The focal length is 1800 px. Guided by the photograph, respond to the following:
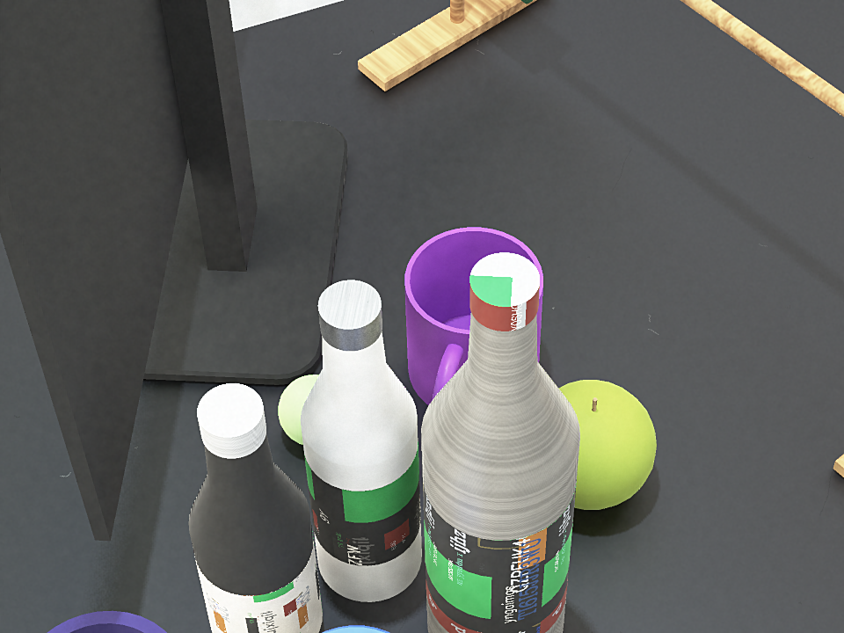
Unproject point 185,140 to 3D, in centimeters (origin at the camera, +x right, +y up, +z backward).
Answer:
(-14.1, 10.5, -106.9)

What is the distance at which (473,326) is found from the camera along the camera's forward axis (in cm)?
78.6

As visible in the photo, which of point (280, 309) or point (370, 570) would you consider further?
point (280, 309)

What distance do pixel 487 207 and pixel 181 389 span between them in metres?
0.24

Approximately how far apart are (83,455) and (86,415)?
0.063 ft

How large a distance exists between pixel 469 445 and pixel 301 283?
34.5 cm

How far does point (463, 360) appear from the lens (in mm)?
1044

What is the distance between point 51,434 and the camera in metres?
1.09

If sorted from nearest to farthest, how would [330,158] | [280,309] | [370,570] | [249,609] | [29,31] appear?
[29,31] < [249,609] < [370,570] < [280,309] < [330,158]

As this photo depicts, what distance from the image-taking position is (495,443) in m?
0.82

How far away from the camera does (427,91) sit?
126.6cm

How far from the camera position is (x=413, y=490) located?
0.95 meters

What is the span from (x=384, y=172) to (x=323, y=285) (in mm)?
113

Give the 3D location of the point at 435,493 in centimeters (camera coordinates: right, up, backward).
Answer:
(0.7, -8.5, -86.2)

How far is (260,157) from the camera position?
1.22m

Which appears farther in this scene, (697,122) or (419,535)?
(697,122)

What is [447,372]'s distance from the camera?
1.02m
